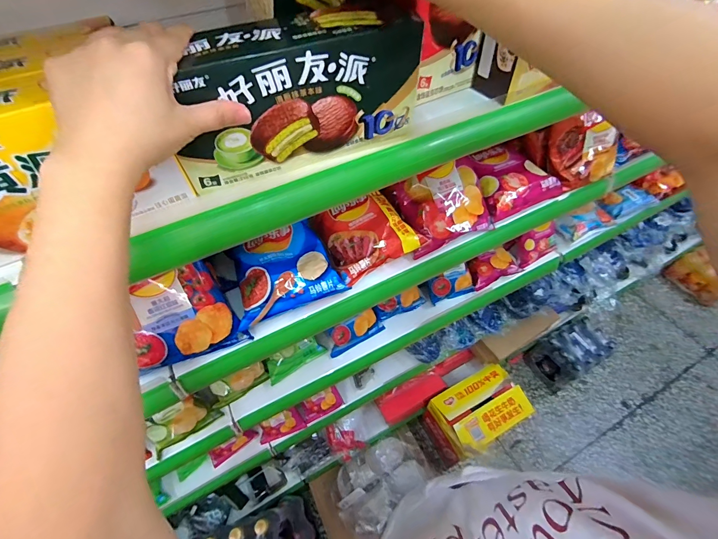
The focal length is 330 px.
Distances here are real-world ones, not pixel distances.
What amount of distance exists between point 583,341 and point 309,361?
4.160 ft

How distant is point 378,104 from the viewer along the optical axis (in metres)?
0.317

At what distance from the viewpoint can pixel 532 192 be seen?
0.623m

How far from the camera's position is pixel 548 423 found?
1.423 meters

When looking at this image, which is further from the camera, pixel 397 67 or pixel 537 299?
pixel 537 299

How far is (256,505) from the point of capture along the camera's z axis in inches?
43.55

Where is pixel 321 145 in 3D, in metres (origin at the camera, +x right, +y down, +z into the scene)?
(-0.037, -0.124, 0.331)

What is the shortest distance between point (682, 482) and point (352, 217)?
68.20 inches

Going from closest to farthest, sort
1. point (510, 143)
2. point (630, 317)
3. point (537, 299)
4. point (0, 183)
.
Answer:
point (0, 183), point (510, 143), point (537, 299), point (630, 317)

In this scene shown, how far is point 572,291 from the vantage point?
3.610ft

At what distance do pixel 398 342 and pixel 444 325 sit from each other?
0.159 m

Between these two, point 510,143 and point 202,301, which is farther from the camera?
point 510,143

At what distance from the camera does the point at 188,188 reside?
1.014ft

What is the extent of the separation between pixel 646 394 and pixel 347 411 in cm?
142.8

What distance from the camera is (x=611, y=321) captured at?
1785 mm

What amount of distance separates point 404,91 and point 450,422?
104.4 cm

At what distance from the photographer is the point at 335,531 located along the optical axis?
1069mm

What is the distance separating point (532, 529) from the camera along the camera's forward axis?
223mm

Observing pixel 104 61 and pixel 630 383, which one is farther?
pixel 630 383

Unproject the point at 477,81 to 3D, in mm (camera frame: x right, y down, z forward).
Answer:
(150, -238, 418)

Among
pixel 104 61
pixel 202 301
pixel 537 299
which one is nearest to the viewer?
pixel 104 61

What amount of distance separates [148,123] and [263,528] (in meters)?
0.945

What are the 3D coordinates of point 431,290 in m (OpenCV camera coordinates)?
(0.176, 0.051, 0.800)
